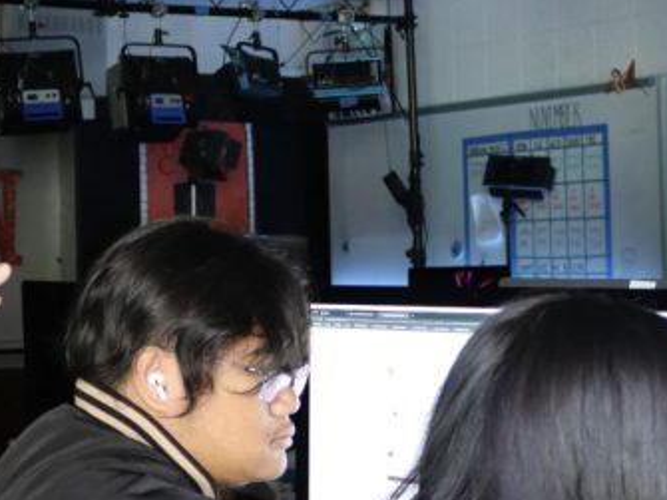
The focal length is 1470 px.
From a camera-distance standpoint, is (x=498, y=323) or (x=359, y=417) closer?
(x=498, y=323)

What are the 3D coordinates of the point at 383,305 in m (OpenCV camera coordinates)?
(0.06, 0.07, 1.93)

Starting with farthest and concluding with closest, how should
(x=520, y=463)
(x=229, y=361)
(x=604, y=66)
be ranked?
(x=604, y=66)
(x=229, y=361)
(x=520, y=463)

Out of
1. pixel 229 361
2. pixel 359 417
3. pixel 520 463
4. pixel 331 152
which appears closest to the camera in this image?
pixel 520 463

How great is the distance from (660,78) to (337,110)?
73.5 inches

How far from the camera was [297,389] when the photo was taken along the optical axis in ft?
5.75

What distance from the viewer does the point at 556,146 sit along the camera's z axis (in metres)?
8.59

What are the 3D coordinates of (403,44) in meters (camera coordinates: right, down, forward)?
(0.45, -1.36, 9.87)

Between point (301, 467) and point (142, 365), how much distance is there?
59 cm

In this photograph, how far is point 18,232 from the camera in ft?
29.9

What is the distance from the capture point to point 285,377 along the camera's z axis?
157 cm

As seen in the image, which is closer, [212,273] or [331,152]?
[212,273]

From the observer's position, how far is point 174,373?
1489 mm

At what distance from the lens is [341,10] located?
856 cm

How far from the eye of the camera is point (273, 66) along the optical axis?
8.77m

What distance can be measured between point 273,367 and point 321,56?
346 inches

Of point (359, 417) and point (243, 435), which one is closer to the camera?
point (243, 435)

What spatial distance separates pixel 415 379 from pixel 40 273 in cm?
762

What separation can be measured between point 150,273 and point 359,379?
536mm

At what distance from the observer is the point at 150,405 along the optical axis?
1.49 m

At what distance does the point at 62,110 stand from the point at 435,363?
20.7ft

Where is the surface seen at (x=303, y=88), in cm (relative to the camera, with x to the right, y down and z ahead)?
(-21, -108, 988)

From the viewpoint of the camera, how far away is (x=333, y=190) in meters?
10.2
